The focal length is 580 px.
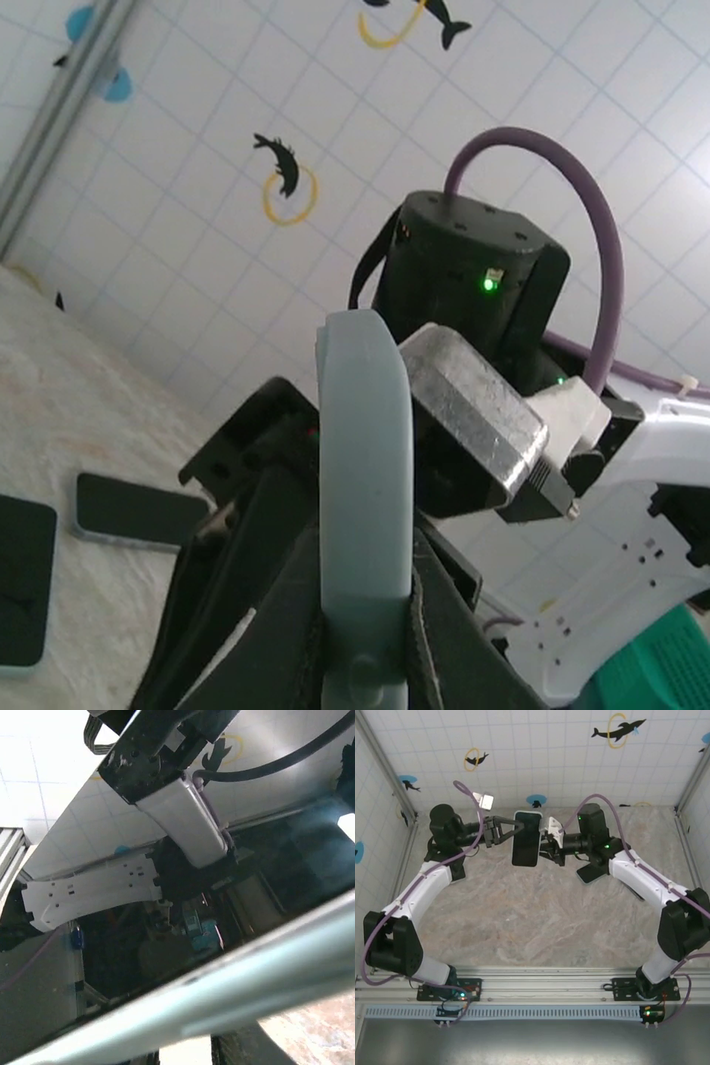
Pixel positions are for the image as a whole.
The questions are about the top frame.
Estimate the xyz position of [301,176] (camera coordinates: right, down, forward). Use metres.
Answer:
(-0.068, -0.225, 0.734)

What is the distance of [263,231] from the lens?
0.760 meters

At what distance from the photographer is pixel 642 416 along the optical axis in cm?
29.7

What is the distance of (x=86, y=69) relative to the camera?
27.41 inches

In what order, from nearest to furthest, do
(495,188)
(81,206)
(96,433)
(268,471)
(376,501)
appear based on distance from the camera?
(376,501), (268,471), (96,433), (495,188), (81,206)

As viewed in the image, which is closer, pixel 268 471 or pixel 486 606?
pixel 268 471

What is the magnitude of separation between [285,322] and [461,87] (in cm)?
36.5

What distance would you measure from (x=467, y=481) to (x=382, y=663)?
0.239 feet

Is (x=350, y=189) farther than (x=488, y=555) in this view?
No

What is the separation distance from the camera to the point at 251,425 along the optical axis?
19.0cm

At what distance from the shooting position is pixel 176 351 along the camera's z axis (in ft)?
2.705

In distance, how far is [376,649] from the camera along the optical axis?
75 millimetres

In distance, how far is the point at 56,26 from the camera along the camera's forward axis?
25.32 inches

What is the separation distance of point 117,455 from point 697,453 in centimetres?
53.2

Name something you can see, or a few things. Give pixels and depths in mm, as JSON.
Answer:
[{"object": "darker flat phone", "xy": [141, 511], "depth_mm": 560}, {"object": "pale blue-grey rubbery phone case", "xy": [363, 446], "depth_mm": 71}]

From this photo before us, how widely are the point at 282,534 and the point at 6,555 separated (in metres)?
0.384

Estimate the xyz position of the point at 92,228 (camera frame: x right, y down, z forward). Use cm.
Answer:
(-35.7, -17.1, 78.3)

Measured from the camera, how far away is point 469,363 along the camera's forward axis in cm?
14.3
